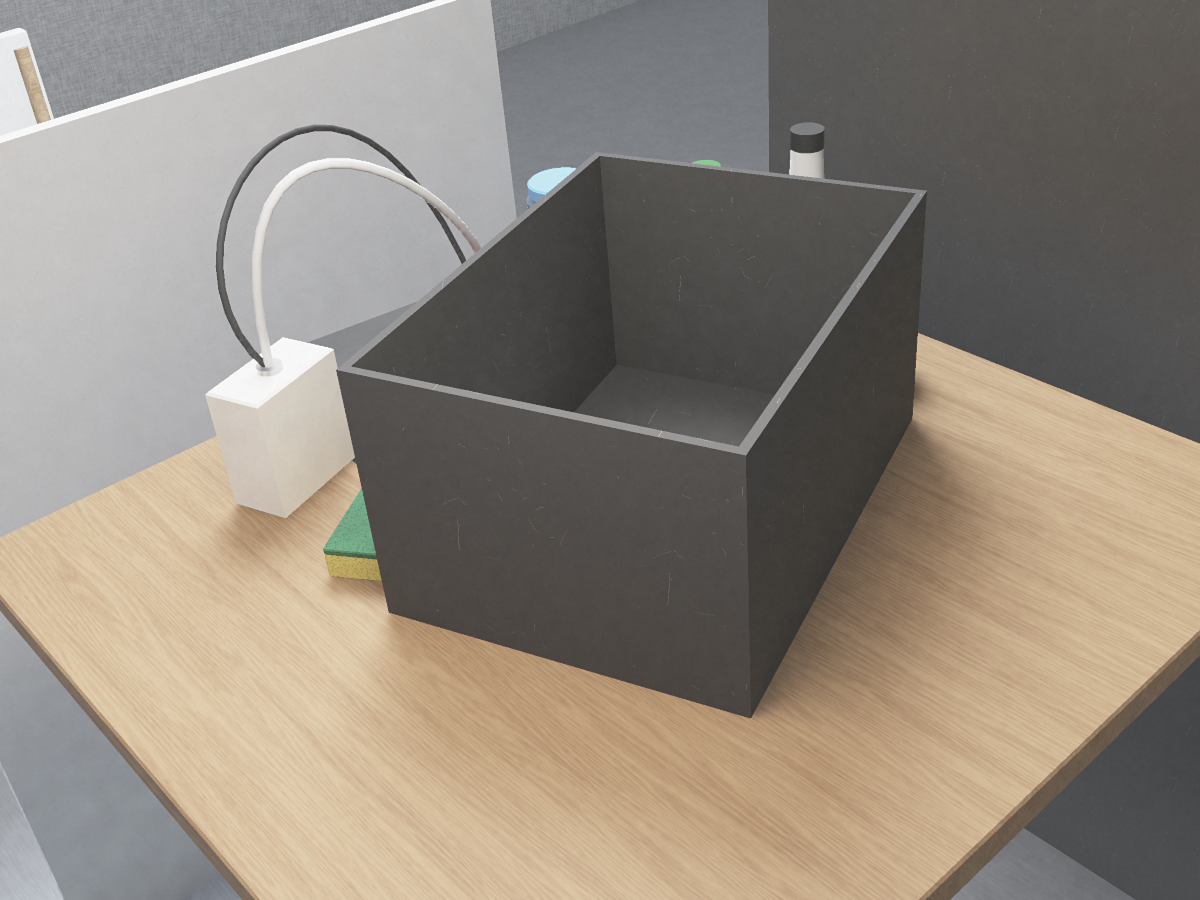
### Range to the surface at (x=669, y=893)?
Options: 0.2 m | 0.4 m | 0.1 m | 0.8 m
0.8 m

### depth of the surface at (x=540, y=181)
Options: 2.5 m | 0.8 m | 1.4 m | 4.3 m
1.4 m

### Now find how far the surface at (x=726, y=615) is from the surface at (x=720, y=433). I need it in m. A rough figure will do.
0.4 m.

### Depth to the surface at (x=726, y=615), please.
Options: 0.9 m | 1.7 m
0.9 m

